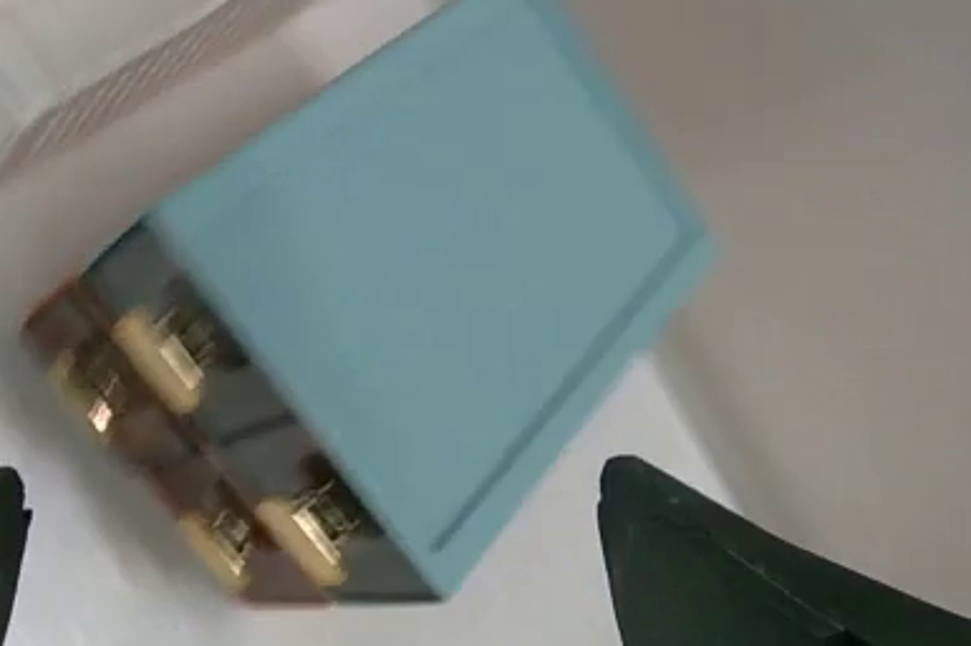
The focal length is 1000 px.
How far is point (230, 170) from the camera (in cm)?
31.4
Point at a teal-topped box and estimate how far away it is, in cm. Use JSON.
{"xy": [382, 311], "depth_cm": 33.7}
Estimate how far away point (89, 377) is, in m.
0.392
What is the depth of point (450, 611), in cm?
50.3
